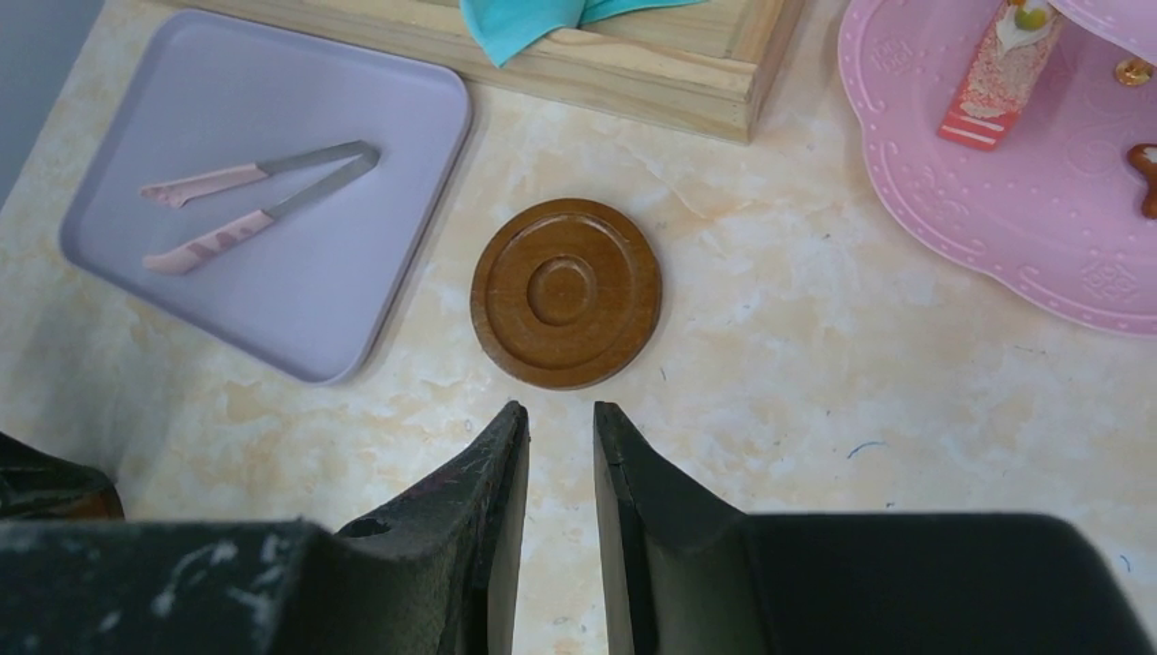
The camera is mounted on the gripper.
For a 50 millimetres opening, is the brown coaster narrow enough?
No.
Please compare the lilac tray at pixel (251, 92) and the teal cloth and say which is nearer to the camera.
teal cloth
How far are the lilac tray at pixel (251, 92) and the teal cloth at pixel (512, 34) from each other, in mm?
246
